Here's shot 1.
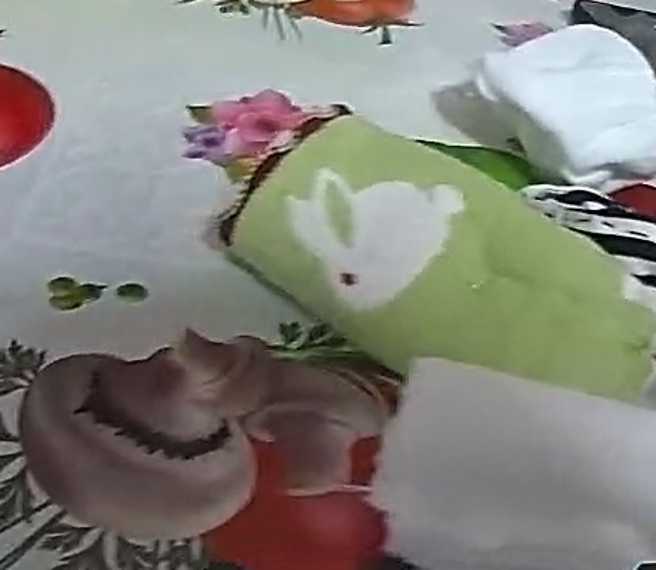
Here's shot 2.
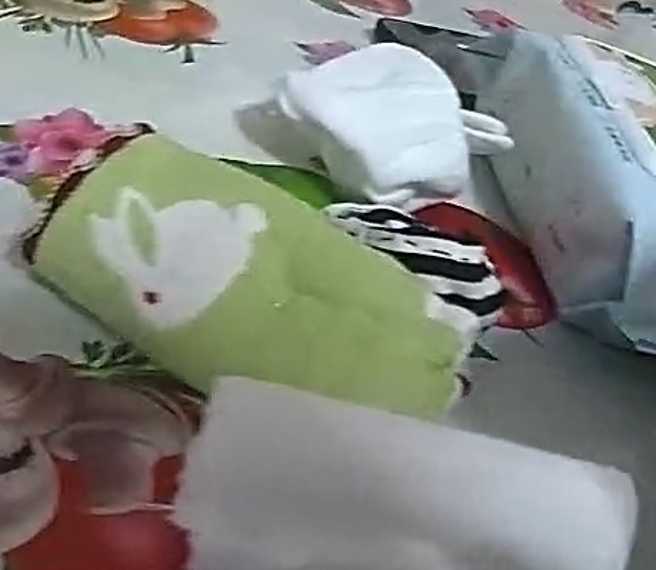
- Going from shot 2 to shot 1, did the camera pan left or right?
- left
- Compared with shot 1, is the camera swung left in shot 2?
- no
